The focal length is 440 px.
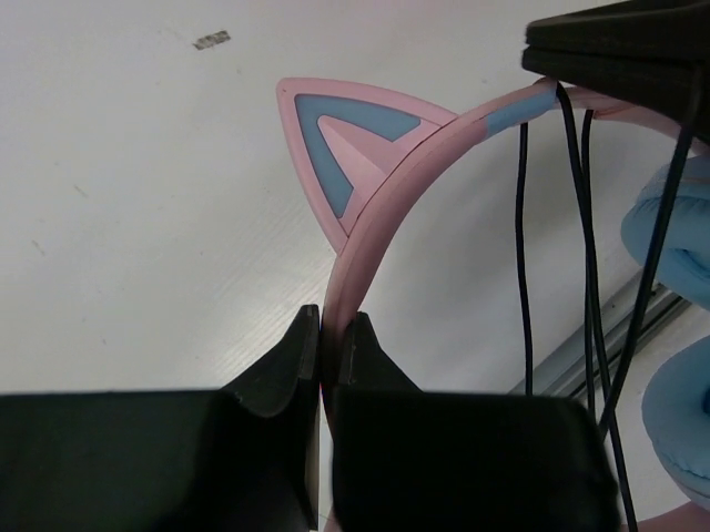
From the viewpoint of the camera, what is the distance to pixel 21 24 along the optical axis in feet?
1.24

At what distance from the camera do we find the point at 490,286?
353 millimetres

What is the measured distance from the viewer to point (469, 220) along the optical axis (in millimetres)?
352

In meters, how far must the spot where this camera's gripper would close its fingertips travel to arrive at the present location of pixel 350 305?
0.02

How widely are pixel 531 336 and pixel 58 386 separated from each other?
0.41 m

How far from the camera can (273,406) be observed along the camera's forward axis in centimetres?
6.8

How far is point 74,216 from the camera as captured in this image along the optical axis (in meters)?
0.38

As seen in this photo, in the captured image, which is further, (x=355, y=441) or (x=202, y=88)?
(x=202, y=88)

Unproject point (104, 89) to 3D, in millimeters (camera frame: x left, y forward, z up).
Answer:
(217, 374, 157)

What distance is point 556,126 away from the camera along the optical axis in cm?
34.4

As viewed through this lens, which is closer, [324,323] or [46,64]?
[324,323]

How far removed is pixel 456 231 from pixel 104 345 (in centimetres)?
32.0

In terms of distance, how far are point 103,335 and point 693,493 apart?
411 millimetres

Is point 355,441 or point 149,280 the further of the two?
point 149,280

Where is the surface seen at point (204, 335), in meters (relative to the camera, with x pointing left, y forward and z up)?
(0.129, 0.374, -0.056)

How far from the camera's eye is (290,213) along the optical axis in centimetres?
36.4

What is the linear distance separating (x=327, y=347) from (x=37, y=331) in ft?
1.27

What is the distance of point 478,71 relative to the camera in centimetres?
34.8

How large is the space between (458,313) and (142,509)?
1.120ft

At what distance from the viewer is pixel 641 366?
34.3cm

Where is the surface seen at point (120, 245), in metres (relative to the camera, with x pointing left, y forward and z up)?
(0.205, 0.377, 0.021)

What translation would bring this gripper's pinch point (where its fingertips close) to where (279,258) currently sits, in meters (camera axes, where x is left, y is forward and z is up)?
(0.058, 0.217, 0.026)

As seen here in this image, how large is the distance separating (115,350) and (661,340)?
455mm

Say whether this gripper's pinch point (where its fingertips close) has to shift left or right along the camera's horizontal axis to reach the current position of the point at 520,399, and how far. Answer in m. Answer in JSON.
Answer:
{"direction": "right", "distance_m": 0.019}

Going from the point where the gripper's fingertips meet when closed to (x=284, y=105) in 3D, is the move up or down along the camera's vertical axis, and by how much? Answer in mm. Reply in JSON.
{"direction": "up", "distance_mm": 63}

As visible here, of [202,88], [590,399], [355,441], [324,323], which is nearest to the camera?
[355,441]

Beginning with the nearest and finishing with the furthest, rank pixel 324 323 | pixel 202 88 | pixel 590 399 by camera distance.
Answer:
pixel 324 323
pixel 590 399
pixel 202 88
